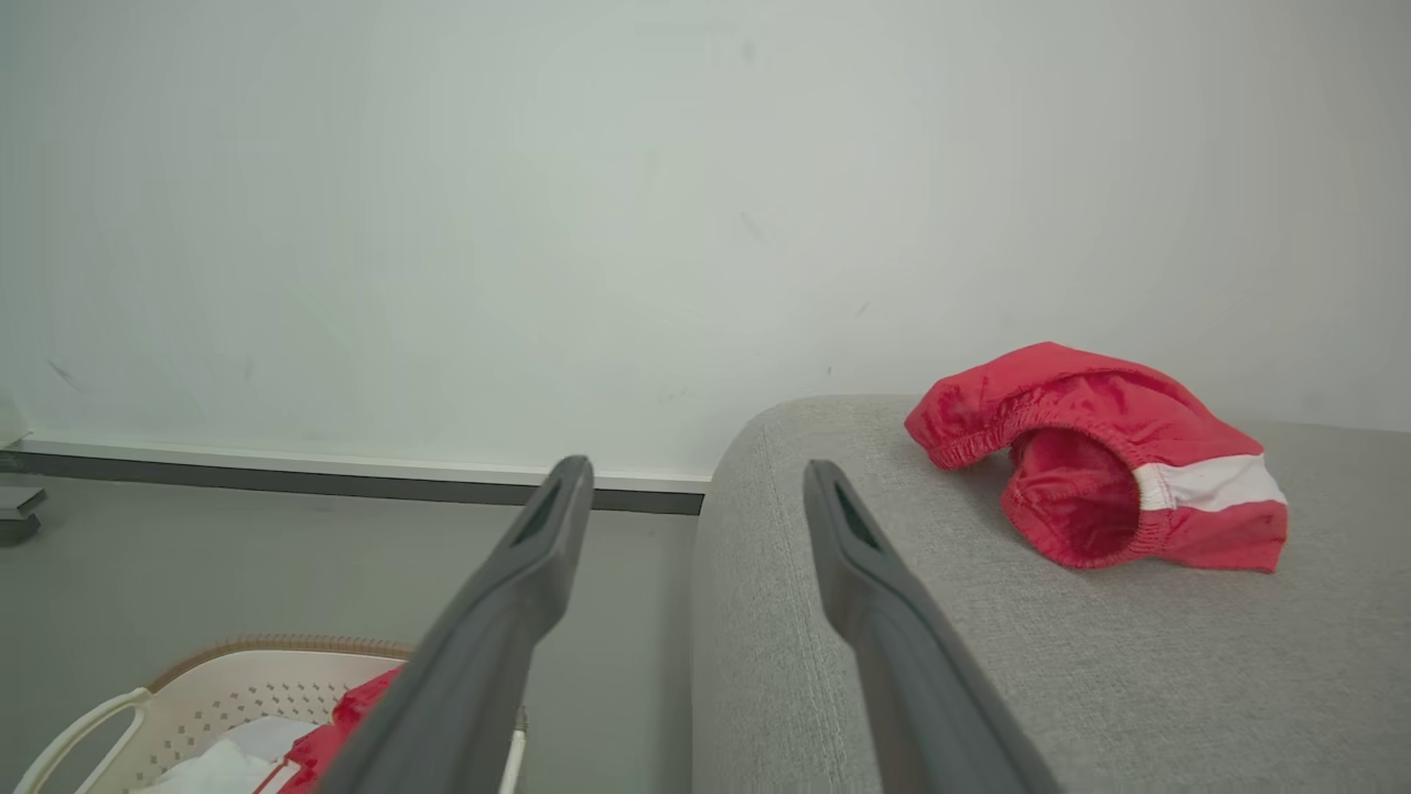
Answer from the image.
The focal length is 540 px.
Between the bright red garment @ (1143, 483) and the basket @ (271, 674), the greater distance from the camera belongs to the basket.
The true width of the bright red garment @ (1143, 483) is 171 millimeters.
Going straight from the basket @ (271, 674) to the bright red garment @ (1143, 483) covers 630 millimeters.
